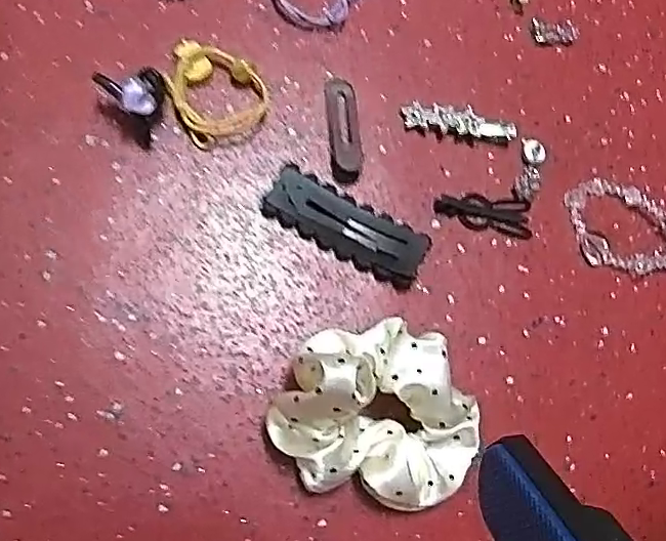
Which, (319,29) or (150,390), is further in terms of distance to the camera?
(319,29)

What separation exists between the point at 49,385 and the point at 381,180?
7.35 inches

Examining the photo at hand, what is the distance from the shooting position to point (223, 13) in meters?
0.33

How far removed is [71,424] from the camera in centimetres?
25.6

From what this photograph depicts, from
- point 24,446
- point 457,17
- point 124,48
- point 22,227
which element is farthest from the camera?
point 457,17

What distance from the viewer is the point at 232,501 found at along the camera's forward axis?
0.855ft

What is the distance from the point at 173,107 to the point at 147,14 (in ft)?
0.21

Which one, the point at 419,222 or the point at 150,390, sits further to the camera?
the point at 419,222

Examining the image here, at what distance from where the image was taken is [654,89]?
37.4cm

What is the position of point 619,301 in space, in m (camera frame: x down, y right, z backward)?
(0.018, 0.159, -0.324)

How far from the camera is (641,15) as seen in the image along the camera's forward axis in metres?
0.39

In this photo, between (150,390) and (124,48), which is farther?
(124,48)

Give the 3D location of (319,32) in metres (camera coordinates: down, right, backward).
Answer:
(-0.131, -0.004, -0.334)

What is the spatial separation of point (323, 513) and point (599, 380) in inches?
6.21

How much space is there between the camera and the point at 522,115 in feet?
1.13

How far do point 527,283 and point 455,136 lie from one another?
3.37 inches

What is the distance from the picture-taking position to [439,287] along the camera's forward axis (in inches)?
12.02

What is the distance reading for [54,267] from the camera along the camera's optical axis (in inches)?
10.75

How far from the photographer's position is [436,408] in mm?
258

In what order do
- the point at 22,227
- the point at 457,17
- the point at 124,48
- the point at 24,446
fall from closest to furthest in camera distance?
the point at 24,446, the point at 22,227, the point at 124,48, the point at 457,17

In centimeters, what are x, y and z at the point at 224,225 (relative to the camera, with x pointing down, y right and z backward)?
(-2.1, -5.1, -29.4)

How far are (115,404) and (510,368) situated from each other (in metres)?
0.19
